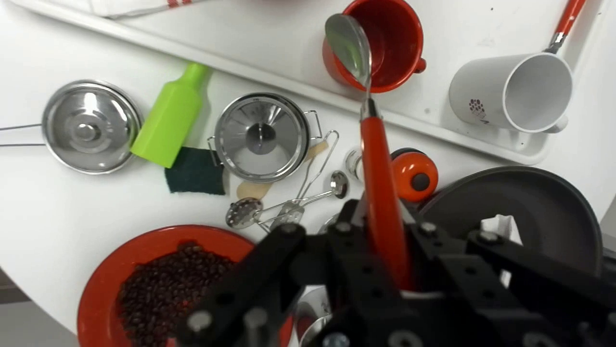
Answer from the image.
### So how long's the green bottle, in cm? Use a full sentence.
The actual length of the green bottle is close to 11.4 cm.

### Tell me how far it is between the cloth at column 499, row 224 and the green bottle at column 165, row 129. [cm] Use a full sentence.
Going straight from the cloth at column 499, row 224 to the green bottle at column 165, row 129 covers 43.9 cm.

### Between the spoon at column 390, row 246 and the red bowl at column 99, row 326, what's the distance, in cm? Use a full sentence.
The actual distance between the spoon at column 390, row 246 and the red bowl at column 99, row 326 is close to 43.2 cm.

